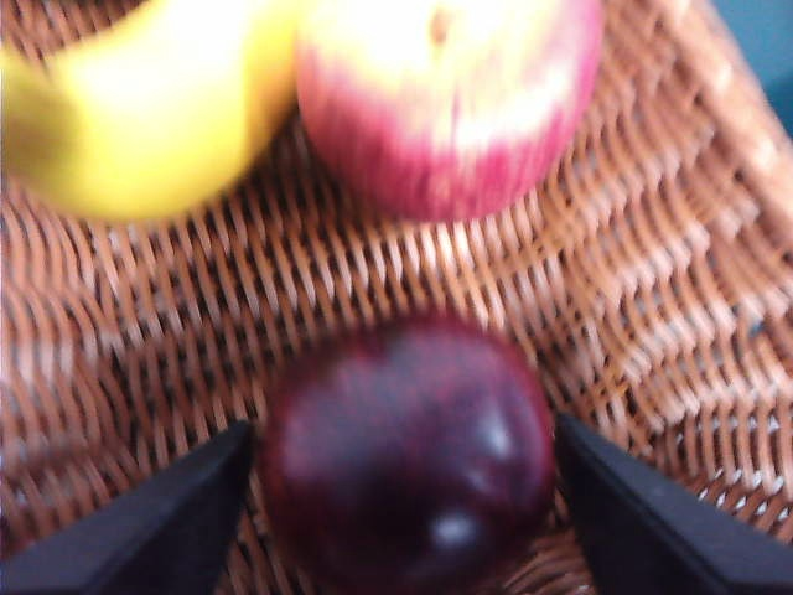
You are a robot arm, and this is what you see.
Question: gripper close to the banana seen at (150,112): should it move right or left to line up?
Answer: left

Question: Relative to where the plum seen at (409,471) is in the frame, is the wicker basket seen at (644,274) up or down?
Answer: up

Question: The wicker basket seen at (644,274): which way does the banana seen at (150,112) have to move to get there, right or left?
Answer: right

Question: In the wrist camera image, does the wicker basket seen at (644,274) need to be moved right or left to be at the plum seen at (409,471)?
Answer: left

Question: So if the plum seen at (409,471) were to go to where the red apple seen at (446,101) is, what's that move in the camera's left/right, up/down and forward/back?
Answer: right 0.3 inches, then up 2.6 inches, then forward 0.7 inches

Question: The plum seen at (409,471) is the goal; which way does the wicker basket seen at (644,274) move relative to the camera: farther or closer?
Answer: closer

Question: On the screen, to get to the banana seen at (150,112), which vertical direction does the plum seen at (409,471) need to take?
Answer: up

